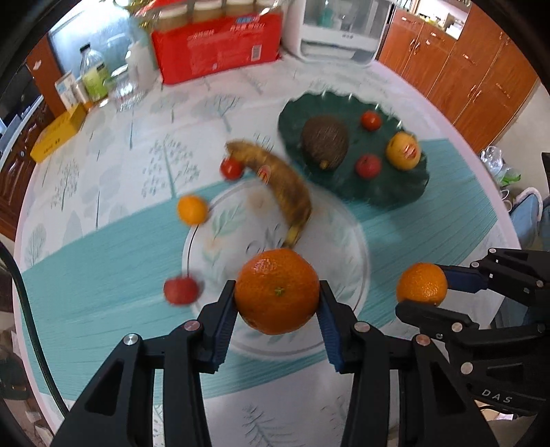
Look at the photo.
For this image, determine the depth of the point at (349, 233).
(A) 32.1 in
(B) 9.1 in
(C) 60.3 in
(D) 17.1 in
(B)
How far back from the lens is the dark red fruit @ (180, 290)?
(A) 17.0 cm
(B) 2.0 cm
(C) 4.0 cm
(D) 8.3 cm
(A)
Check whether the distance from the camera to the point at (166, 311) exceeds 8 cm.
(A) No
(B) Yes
(B)
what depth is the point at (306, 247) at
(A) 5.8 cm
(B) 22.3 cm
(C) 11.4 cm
(B)
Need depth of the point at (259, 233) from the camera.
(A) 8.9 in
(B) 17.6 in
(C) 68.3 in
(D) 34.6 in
(A)
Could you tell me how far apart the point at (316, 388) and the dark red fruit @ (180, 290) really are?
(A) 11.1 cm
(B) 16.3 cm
(B)
